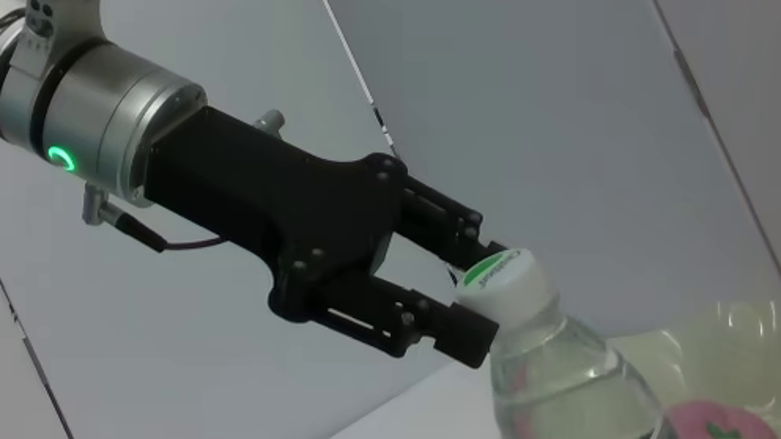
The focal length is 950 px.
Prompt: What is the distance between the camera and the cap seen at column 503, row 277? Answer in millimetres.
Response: Approximately 374 millimetres.

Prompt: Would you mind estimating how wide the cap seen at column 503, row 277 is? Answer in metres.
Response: Approximately 0.031 metres.

